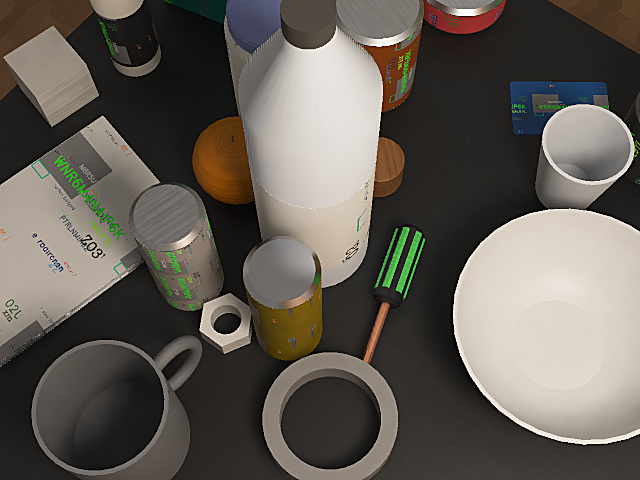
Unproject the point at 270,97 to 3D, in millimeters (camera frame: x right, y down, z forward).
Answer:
(-28, -82, 538)

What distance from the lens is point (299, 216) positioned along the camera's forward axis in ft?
2.090

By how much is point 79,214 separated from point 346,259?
231mm

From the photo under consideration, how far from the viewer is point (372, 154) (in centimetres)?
60.4

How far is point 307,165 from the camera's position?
56.7cm

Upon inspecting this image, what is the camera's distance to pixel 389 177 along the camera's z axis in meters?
0.769

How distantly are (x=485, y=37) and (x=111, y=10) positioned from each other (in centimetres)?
33.6

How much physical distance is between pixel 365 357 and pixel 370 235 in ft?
0.363

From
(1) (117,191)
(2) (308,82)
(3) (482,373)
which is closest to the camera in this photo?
(2) (308,82)

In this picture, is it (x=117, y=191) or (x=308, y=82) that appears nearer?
(x=308, y=82)

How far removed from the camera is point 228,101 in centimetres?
83.5

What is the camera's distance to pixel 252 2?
2.301ft

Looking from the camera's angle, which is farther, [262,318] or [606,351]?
[606,351]

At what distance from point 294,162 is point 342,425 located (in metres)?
0.248

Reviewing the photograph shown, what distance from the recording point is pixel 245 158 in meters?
0.741

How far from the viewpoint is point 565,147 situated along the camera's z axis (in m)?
0.784

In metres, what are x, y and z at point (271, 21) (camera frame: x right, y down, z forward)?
(-0.036, -0.162, 0.695)
